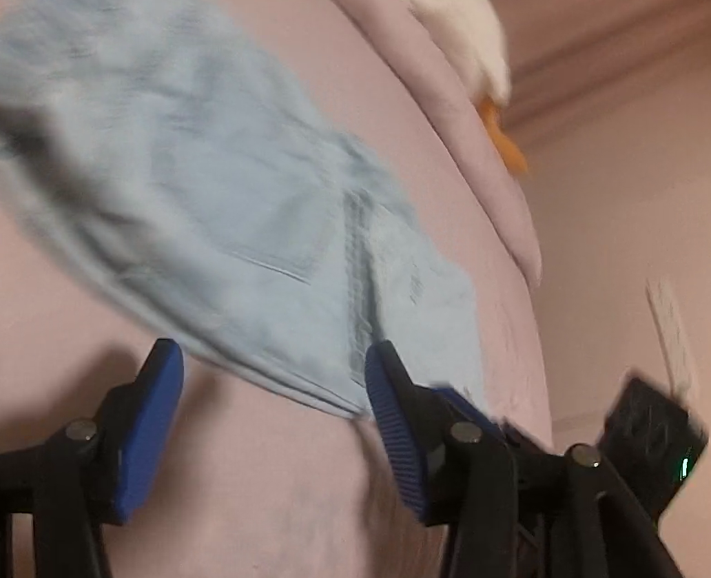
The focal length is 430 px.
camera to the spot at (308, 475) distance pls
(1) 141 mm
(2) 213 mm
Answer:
(2)
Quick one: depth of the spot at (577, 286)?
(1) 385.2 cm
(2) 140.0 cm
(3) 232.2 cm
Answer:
(2)
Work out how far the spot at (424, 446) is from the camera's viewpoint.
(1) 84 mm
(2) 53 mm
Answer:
(1)
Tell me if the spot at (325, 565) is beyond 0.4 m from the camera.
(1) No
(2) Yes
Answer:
(1)
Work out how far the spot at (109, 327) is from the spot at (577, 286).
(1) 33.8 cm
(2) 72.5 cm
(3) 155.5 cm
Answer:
(3)
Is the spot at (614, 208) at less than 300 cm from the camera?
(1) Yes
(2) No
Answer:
(1)
